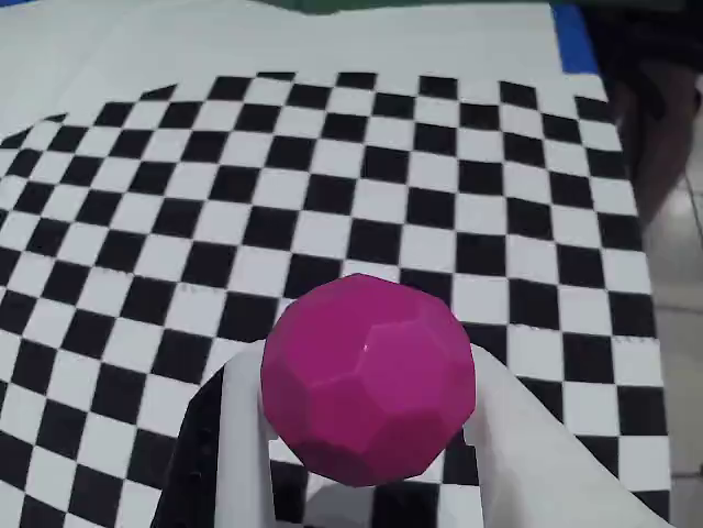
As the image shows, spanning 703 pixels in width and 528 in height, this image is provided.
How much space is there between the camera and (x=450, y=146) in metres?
0.260

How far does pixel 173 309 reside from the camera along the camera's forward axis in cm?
20.4

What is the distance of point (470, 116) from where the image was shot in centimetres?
27.4

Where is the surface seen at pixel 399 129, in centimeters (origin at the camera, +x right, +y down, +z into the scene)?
(0.2, -5.8, 26.5)

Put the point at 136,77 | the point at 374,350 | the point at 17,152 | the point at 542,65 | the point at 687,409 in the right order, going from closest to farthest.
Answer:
1. the point at 374,350
2. the point at 17,152
3. the point at 136,77
4. the point at 542,65
5. the point at 687,409

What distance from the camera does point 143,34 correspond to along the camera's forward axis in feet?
1.005

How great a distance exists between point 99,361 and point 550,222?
0.601 ft

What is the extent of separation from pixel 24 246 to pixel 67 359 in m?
0.064

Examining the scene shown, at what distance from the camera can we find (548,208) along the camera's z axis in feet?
0.796

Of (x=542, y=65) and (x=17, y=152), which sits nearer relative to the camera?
(x=17, y=152)

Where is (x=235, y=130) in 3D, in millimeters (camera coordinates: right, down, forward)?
(-72, -58, 259)

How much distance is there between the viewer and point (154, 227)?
0.740ft

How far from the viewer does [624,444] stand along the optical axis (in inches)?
7.15

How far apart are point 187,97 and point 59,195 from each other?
0.081 metres

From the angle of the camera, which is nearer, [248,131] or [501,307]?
[501,307]

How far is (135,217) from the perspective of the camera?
0.747 ft

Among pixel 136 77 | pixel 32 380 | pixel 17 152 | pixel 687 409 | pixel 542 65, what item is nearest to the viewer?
pixel 32 380

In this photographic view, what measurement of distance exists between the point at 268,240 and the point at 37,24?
27.7 cm

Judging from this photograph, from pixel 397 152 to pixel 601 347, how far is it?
11.9 centimetres

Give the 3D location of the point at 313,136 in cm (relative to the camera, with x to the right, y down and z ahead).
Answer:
(-3.6, -5.3, 25.8)

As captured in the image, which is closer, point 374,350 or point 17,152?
point 374,350

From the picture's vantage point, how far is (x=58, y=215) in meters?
0.225

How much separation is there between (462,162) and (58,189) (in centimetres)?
18.4
